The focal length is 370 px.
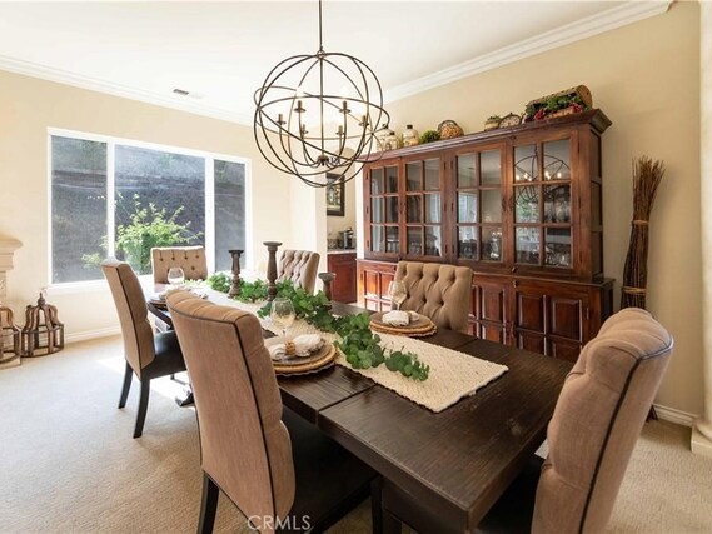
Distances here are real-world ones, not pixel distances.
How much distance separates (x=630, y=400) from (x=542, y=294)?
80.5 inches

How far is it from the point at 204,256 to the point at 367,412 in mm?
3390

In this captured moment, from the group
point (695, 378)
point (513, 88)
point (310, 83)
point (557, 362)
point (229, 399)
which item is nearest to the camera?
point (229, 399)

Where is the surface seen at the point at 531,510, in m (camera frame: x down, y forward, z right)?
(0.68, 1.05, 0.48)

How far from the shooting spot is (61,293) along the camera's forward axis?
12.4 ft

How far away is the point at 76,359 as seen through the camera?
3405 millimetres

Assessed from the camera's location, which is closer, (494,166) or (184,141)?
(494,166)

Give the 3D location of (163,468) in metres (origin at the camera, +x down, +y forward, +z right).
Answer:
(1.07, 1.92, -1.03)

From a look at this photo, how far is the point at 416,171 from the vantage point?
11.4ft

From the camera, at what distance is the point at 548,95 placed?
2.98 meters

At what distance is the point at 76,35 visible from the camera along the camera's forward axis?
2.91m

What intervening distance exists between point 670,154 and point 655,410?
5.65 feet

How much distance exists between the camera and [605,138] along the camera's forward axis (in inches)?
110

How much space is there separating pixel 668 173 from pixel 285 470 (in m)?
2.96

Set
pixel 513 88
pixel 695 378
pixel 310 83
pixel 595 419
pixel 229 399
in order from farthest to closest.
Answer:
pixel 310 83
pixel 513 88
pixel 695 378
pixel 229 399
pixel 595 419

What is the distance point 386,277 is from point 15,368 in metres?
3.46

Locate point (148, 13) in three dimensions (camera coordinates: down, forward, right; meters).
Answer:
(-1.84, 2.62, -1.51)

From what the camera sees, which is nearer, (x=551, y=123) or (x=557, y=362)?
(x=557, y=362)

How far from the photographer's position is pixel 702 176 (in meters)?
2.24

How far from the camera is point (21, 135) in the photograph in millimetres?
3461

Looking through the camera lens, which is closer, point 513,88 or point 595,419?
point 595,419

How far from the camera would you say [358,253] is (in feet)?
14.1

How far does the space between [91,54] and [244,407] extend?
382cm
